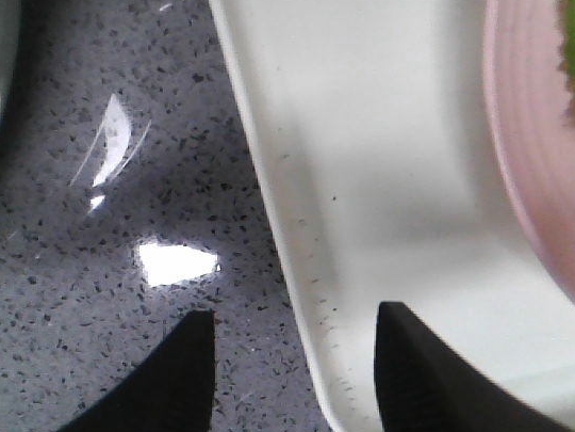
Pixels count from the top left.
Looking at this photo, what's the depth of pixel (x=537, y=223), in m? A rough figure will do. Depth: 0.15 metres.
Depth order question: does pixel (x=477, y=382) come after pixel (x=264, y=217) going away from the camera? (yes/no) no
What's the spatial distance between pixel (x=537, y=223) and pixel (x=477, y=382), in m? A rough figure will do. Best guess: 0.08 metres.
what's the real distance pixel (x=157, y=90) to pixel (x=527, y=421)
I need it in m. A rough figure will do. My estimate is 0.13 metres.
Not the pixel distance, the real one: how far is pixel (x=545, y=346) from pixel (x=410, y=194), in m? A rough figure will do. roughly 0.07 metres
